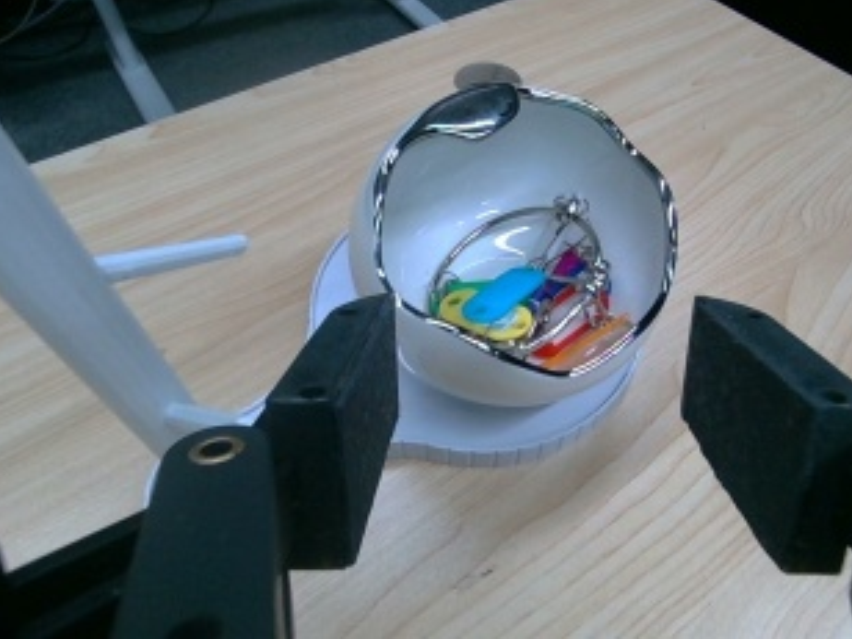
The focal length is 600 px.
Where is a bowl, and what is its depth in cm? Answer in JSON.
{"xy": [479, 211], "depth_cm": 29.8}
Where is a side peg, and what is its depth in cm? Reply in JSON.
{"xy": [167, 255], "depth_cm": 16.7}
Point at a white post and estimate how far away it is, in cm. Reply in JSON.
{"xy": [23, 253], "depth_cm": 12.4}
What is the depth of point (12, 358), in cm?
28.6
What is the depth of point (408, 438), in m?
0.26
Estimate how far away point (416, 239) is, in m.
0.29
